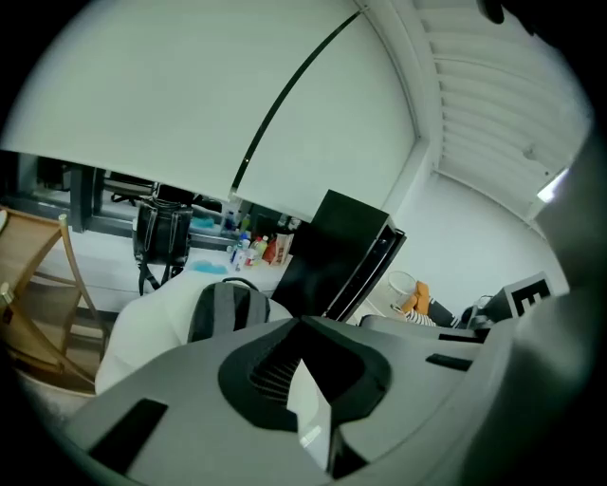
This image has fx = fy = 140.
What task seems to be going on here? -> No clear task can be made out from this photo.
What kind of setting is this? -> It is an indoor room with white walls, large pale blinds and a ledge cluttered with bottles and other items.
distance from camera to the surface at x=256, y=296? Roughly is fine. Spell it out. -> five hundred seventeen millimetres
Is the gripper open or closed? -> Can't tell from this view
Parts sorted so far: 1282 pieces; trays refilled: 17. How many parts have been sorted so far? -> 1282 pieces
